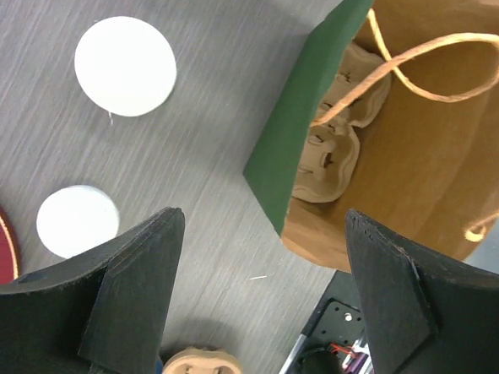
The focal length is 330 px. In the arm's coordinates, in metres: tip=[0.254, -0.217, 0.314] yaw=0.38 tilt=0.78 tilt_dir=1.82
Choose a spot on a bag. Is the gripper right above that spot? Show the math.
Bag: pixel (440, 165)
Spot straight below the gripper: (237, 164)
Error right in the picture ≈ 0.158 m
Error up in the picture ≈ 0.012 m
Picture right, in the arm's axes = (cos(yaw), sin(yaw)) = (cos(0.38), sin(0.38)) = (0.929, 0.371)
Picture up, in the arm's axes = (-sin(yaw), cos(yaw)) = (-0.371, 0.929)
Move = error right * picture right + error up * picture up = 0.158 * (0.929, 0.371) + 0.012 * (-0.371, 0.929) = (0.142, 0.070) m
New position = tip + move = (0.254, -0.217) + (0.142, 0.070) = (0.396, -0.147) m
Length of the move = sqrt(0.142^2 + 0.070^2) = 0.158 m
Lined up (within 0.02 m)? 0.158 >= 0.02, so no
